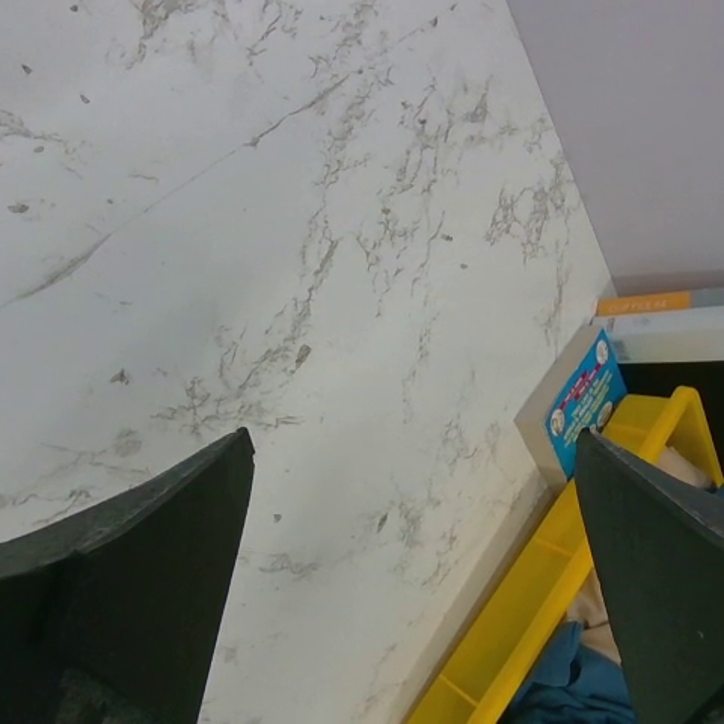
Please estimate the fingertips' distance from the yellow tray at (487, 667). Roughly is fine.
32 centimeters
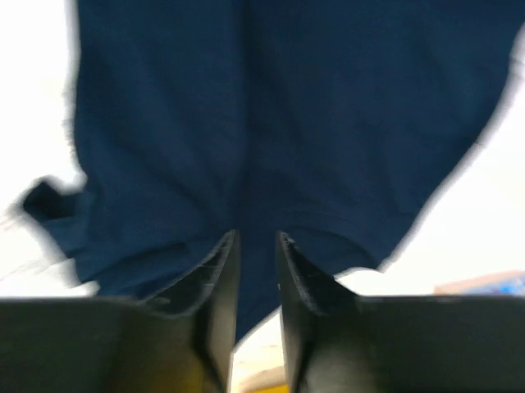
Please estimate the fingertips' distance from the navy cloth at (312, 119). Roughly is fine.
12 centimeters
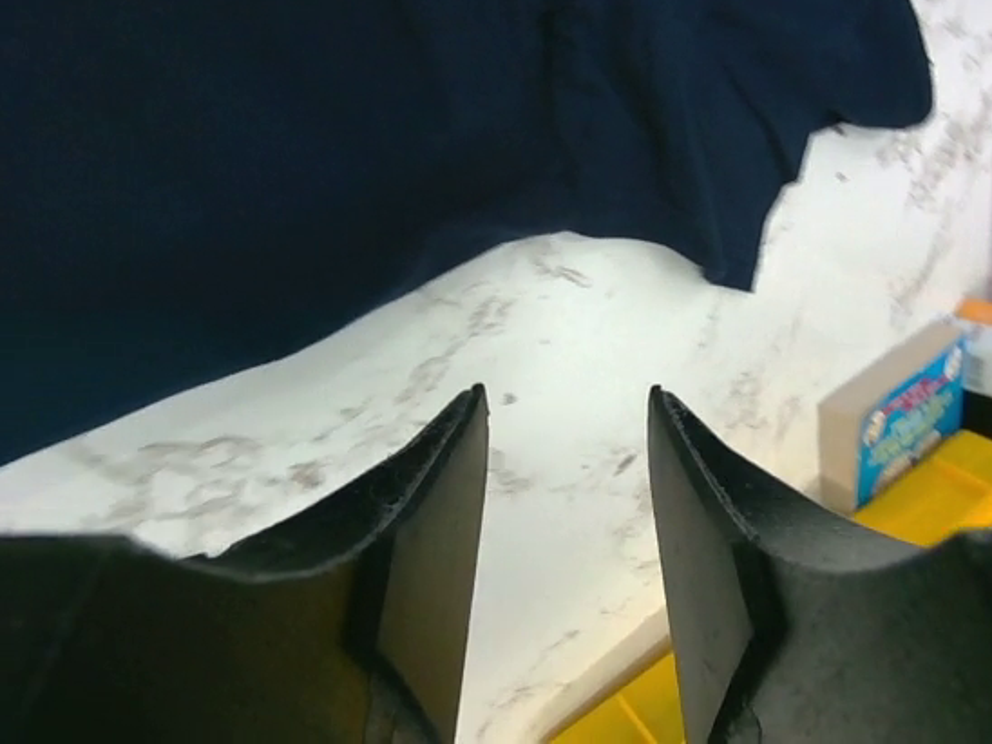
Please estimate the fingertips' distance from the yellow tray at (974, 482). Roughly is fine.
37 centimeters
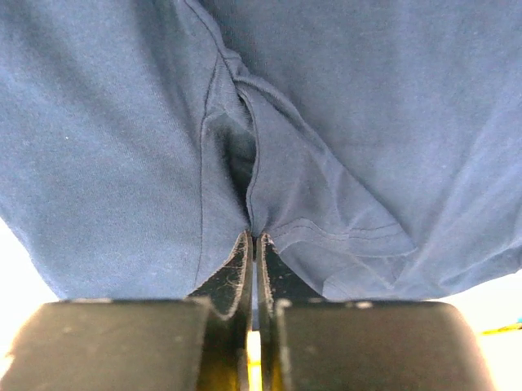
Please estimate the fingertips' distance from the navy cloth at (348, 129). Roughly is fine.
7 centimeters
